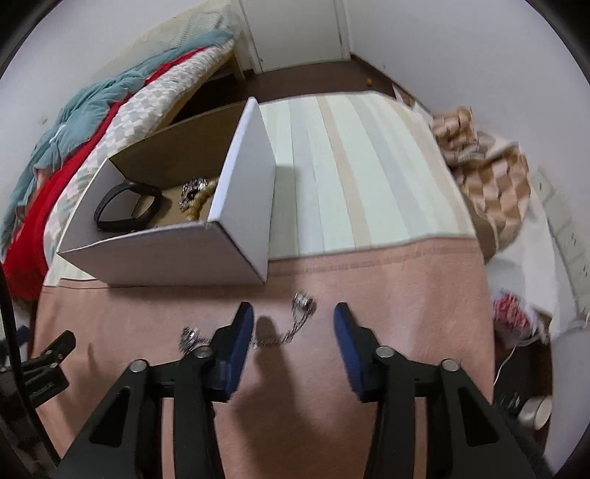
1. how far apart the white cardboard box at (236,206) and the surface at (210,355)
In centimetres, please.
~6.6 centimetres
